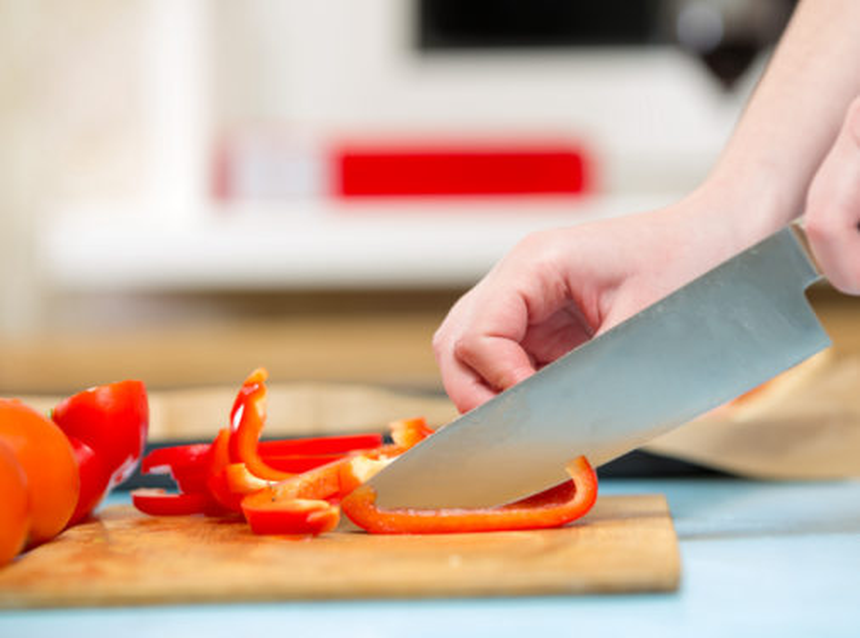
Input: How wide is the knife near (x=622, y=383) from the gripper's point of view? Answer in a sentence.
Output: That'd be about 4.3 cm.
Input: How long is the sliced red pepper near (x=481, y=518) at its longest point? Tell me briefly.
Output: Best guess, 9.1 cm.
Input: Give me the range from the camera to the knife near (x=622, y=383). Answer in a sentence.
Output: I'd estimate 70.8 cm.
